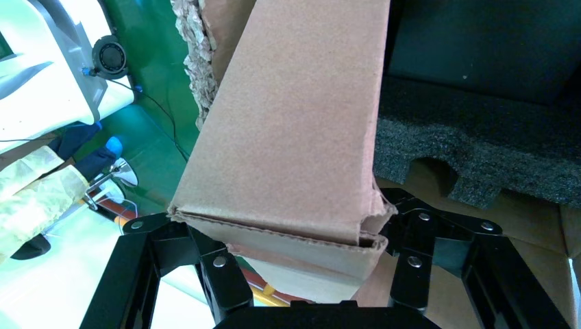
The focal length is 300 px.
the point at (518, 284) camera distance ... 8.9 centimeters
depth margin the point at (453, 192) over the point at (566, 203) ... 5.4 centimeters
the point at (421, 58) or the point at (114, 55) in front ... the point at (421, 58)
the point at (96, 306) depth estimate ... 7.9 centimeters
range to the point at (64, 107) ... 151.6 centimeters
